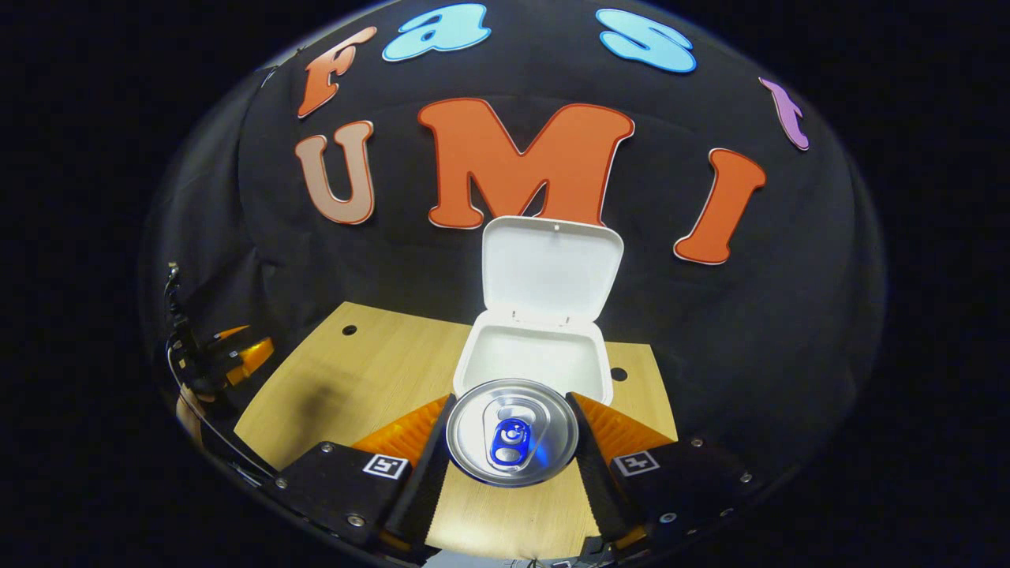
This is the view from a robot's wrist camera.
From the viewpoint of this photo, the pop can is 9.7 centimeters away.
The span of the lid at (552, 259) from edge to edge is 18.6 centimeters.
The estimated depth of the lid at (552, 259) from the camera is 33.2 centimeters.
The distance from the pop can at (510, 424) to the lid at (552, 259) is 26.8 centimeters.
